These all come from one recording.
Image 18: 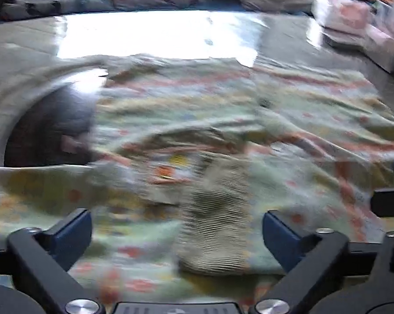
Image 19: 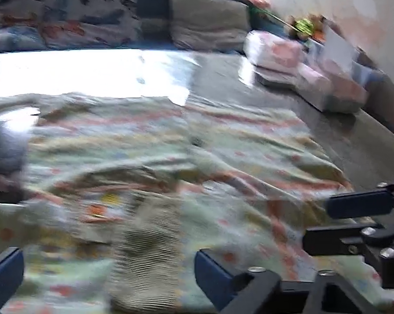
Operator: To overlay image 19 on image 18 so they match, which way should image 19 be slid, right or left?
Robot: right
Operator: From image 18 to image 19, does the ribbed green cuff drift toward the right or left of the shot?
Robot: left
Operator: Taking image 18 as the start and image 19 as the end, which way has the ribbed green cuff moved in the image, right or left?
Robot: left
